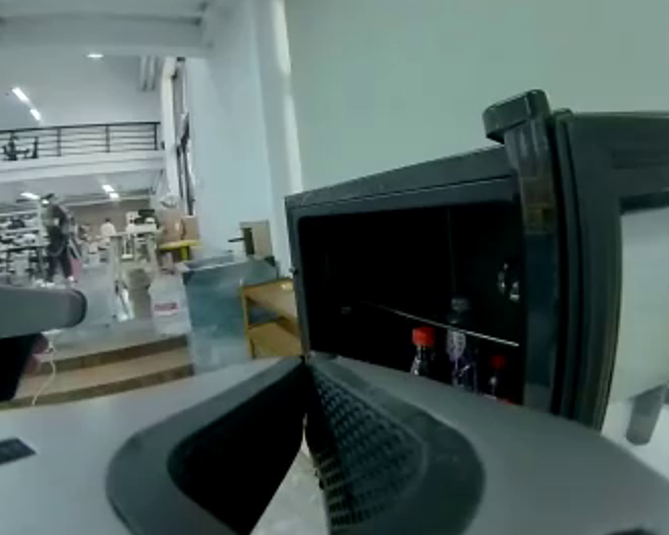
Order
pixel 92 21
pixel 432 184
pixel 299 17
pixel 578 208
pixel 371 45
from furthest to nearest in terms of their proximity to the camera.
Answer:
pixel 92 21 → pixel 299 17 → pixel 371 45 → pixel 432 184 → pixel 578 208

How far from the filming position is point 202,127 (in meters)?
2.941

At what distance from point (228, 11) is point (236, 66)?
608 millimetres

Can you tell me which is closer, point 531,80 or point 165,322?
point 531,80

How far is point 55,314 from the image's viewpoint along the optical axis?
5.98 inches

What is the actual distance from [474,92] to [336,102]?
2.572 feet

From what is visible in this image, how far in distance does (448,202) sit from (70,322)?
0.266m

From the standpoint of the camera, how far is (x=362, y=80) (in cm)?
125.3

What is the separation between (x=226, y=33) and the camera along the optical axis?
6.387 ft

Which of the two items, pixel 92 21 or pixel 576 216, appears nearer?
pixel 576 216

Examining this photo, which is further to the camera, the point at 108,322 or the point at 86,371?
the point at 108,322

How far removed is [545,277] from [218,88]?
293.2 cm

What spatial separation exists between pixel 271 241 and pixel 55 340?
86.77 inches

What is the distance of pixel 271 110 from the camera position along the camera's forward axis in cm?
167.1

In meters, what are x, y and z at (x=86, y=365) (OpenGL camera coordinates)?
(-1.836, -0.838, -1.949)

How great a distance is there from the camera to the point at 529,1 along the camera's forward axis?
24.05 inches

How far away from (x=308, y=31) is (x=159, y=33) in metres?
1.816

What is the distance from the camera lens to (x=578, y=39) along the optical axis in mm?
563

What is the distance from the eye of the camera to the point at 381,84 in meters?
1.176

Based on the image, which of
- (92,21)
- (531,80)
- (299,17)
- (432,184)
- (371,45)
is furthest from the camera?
(92,21)

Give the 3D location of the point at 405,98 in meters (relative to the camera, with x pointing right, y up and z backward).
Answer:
(0.301, 0.666, -1.100)

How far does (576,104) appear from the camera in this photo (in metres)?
0.644

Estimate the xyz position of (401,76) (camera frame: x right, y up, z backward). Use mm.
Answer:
(289, 761, -1077)
